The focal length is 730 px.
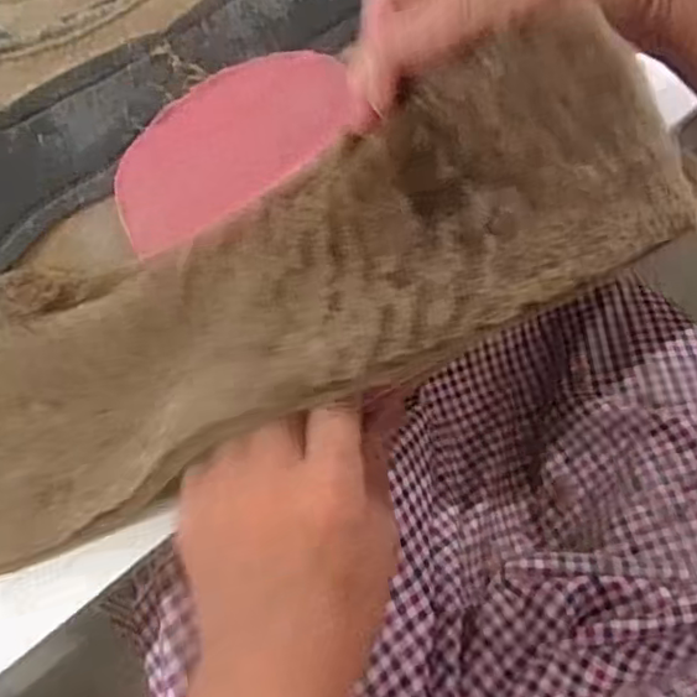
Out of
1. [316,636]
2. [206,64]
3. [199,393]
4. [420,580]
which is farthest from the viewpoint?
[420,580]

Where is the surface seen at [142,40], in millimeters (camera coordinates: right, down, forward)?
(-94, -141, 324)

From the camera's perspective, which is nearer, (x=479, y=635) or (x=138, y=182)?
(x=138, y=182)

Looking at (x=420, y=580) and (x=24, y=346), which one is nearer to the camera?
(x=24, y=346)

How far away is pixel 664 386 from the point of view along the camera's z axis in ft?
1.750

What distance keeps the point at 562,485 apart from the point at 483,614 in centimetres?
14.9

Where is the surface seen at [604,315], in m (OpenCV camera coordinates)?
(0.202, -0.028, 0.575)

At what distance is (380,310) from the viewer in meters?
0.281

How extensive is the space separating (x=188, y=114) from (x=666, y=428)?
37.7cm

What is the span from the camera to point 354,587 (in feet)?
0.891

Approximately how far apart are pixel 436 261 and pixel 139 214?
0.512 feet

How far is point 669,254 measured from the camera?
3.578ft

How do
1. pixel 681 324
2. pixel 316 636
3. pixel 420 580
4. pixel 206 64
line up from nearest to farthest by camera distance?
pixel 316 636 → pixel 206 64 → pixel 420 580 → pixel 681 324

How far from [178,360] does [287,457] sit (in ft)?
0.249

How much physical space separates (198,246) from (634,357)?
0.361 m

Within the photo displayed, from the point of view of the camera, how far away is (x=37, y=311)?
332 millimetres

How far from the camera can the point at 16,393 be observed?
32.6cm

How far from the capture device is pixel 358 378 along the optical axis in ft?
0.902

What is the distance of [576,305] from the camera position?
59.1 cm

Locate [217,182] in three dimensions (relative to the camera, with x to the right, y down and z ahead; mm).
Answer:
(-64, -82, 354)

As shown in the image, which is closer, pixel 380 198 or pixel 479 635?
pixel 380 198

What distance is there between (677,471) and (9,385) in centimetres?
40.9

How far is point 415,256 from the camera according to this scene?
284 mm
